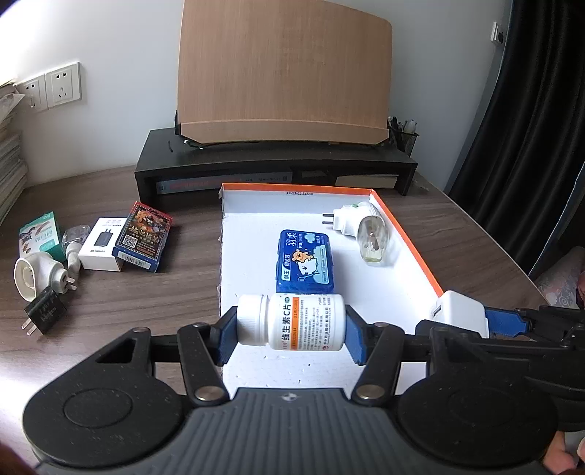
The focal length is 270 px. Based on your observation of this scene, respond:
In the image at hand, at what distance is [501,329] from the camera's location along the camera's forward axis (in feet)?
0.49

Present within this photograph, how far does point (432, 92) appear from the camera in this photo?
1.999 feet

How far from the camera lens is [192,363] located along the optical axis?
0.07m

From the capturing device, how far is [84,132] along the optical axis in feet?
1.33

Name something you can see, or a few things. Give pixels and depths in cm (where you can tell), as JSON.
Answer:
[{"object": "black monitor riser", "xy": [274, 167]}, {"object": "white charger box", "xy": [102, 243], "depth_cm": 27.9}, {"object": "white pill bottle", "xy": [290, 321], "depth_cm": 12.8}, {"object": "green box", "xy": [40, 233]}, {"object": "white plug", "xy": [30, 274]}, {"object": "blue tin", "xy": [304, 261], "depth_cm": 29.1}]

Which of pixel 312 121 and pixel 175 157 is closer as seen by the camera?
pixel 175 157

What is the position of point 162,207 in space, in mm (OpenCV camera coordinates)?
(-203, -65, 391)

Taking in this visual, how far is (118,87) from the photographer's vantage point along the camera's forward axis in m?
0.38

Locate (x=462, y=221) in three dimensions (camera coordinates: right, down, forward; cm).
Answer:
(35.9, -5.8, 49.0)

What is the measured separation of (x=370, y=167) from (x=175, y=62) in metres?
0.43

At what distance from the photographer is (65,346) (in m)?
0.20

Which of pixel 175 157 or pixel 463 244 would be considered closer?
pixel 175 157

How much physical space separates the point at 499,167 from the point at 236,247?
0.82 metres

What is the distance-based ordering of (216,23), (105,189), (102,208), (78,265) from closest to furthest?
(78,265) → (216,23) → (102,208) → (105,189)

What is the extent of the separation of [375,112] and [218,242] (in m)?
0.38

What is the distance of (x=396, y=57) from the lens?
51.6cm

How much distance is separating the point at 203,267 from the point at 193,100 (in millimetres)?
258

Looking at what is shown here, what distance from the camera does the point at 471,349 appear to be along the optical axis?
7.4cm
